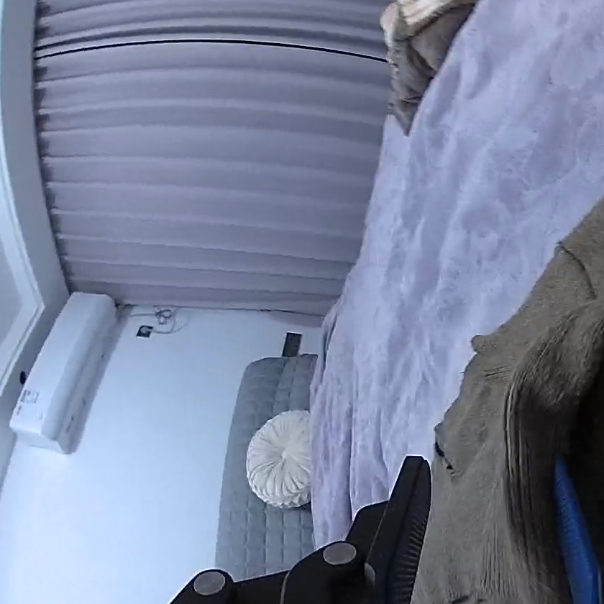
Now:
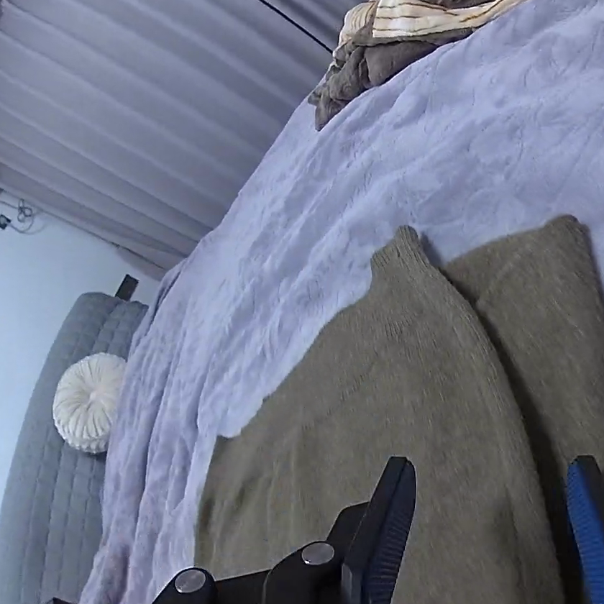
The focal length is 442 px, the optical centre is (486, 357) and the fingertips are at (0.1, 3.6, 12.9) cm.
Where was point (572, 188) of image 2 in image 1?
out of view
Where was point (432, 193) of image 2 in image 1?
[532, 148]
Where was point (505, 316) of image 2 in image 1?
out of view
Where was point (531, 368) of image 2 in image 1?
out of view
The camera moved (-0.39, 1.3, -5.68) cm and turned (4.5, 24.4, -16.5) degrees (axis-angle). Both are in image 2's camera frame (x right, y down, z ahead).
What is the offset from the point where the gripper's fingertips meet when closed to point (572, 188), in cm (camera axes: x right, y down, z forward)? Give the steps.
Match in image 1: out of view, so can't triangulate
Depth by eye ≈ 19.9 cm
Right of the camera ≈ 4.2 cm
Down from the camera ≈ -8.1 cm
From the fingertips = (right, down, depth) - fingertips = (4.2, -8.1, 19.9) - (0.1, 3.6, 12.9) = (4.1, -11.7, 7.0) cm
Between the fingers? no
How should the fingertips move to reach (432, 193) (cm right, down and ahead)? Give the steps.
Match in image 1: (532, 148)
Lens distortion: too large to triangulate
Depth by eye ≈ 27.3 cm
Right of the camera ≈ -3.5 cm
Down from the camera ≈ -10.7 cm
From the fingertips = (right, down, depth) - fingertips = (-3.5, -10.7, 27.3) - (0.1, 3.6, 12.9) = (-3.6, -14.3, 14.4) cm
Between the fingers? no
